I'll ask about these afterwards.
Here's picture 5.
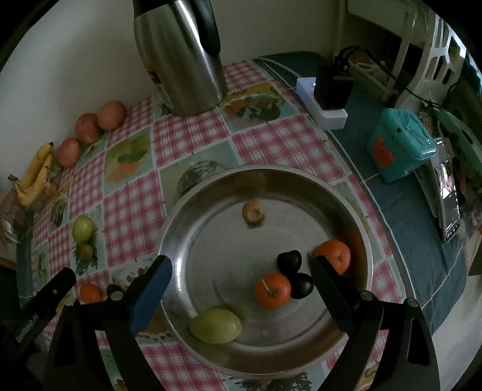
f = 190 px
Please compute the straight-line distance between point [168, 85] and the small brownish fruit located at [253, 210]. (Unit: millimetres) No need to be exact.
~240 millimeters
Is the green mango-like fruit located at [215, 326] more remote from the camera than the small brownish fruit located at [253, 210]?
no
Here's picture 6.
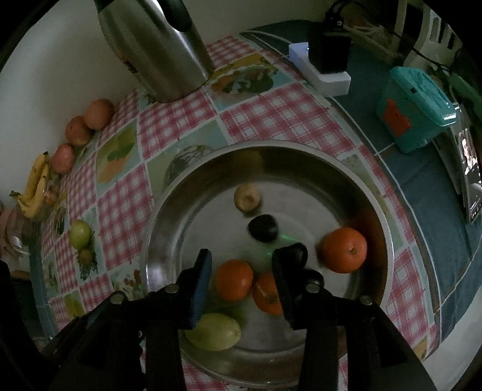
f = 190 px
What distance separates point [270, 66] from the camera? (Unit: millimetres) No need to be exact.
~225 millimeters
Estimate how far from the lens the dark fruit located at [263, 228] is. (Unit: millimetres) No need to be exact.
~156 millimeters
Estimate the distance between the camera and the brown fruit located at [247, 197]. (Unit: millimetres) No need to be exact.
~165 millimeters
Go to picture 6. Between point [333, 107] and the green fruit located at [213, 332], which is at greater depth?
point [333, 107]
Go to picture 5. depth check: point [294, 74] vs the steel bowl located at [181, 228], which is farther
point [294, 74]
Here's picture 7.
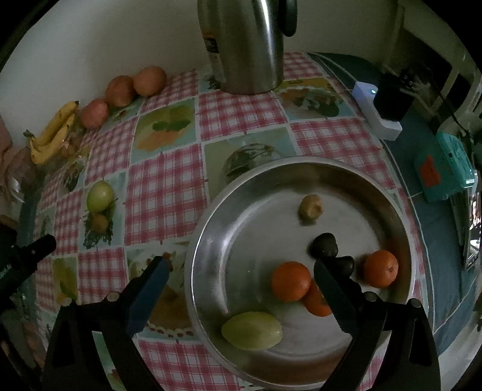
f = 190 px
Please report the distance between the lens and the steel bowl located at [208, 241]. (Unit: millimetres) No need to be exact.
~170 millimeters
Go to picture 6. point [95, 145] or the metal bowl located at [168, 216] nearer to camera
the metal bowl located at [168, 216]
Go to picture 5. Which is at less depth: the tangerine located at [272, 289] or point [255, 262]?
the tangerine located at [272, 289]
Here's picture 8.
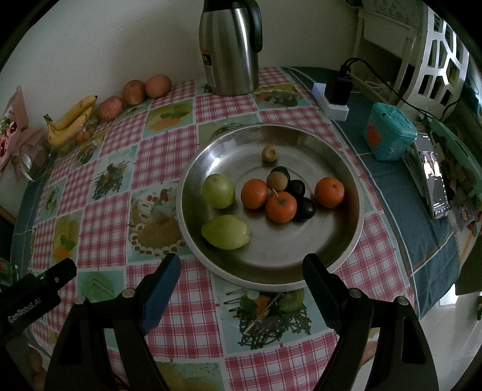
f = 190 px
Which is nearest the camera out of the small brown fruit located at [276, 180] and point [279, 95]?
the small brown fruit located at [276, 180]
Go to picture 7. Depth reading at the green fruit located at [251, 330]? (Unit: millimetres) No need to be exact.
~128 millimeters
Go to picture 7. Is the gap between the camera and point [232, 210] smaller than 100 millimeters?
no
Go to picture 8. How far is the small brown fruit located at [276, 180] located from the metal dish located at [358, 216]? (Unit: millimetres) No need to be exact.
~108 millimeters
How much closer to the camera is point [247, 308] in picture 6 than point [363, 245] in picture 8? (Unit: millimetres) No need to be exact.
37 millimeters
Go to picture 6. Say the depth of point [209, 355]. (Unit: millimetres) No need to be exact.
~136 millimeters
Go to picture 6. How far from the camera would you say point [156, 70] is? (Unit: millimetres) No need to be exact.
~194 millimeters
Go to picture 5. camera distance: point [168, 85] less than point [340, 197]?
no
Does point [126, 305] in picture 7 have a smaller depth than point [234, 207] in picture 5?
yes
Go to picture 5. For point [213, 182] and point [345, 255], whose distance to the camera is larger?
point [213, 182]
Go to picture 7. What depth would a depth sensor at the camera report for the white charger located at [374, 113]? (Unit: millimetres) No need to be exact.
~195 millimeters
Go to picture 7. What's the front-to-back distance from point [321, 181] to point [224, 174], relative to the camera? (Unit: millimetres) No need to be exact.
~35 millimeters
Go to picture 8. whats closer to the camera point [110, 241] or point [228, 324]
point [228, 324]
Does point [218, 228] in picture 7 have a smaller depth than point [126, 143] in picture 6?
yes
